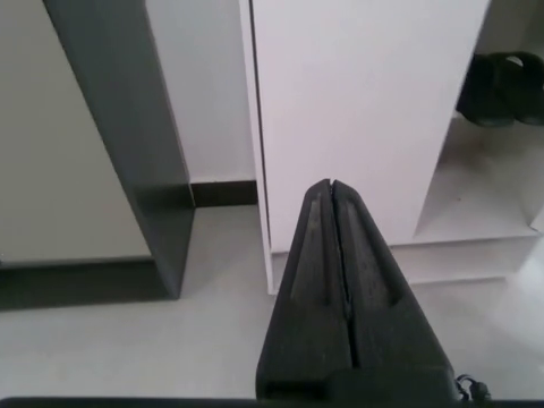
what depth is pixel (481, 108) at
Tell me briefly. The range from the camera to pixel (481, 108) is 462 mm.
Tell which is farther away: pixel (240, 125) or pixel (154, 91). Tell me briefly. Checking pixel (240, 125) against pixel (154, 91), the farther from the camera turns out to be pixel (240, 125).
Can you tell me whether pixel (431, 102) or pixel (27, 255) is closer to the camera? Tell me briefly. Of pixel (431, 102) and pixel (27, 255), the shallower in depth is pixel (431, 102).
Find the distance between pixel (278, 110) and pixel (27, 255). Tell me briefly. The distance from pixel (278, 110) to pixel (27, 255) is 422 mm.
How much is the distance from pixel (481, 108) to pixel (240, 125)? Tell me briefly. The distance separating pixel (481, 108) and pixel (240, 125) is roughly 405 mm.
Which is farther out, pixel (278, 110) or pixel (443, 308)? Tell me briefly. Looking at pixel (278, 110) and pixel (443, 308), the one further back is pixel (443, 308).
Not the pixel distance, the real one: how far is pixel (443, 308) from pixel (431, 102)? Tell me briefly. The vector from pixel (443, 308) to pixel (431, 102) has a length of 386 mm.
